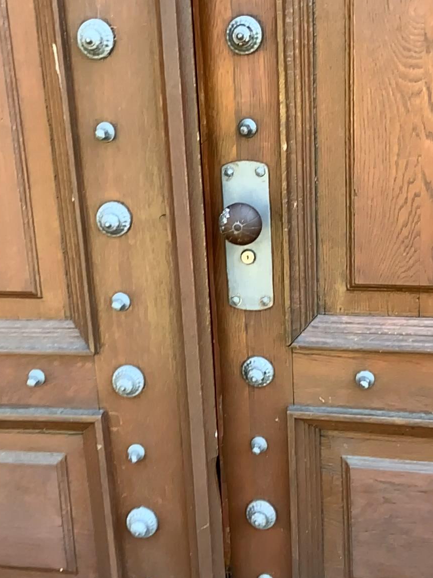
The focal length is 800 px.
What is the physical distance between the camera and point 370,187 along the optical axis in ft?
4.43

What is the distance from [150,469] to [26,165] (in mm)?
610

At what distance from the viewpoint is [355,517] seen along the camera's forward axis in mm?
1545

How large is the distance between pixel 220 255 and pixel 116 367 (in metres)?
0.28

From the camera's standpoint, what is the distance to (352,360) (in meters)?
1.44

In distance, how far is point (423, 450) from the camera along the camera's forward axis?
1.47 meters

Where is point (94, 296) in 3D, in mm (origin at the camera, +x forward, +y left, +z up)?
(1450, 222, -13)

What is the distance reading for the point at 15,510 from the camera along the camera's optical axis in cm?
163

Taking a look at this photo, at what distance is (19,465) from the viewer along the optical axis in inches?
63.0

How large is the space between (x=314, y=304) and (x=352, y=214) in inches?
7.0

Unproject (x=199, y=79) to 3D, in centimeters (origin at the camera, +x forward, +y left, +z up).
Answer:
(131, 3, 35)

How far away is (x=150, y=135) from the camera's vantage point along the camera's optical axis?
1.32 meters

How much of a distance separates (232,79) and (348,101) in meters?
0.20

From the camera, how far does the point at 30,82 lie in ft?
4.38

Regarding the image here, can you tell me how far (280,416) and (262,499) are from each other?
19 centimetres

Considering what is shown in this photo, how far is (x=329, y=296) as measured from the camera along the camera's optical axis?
1.43m

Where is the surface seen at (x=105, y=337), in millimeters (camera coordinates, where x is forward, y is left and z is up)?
(1467, 203, -88)
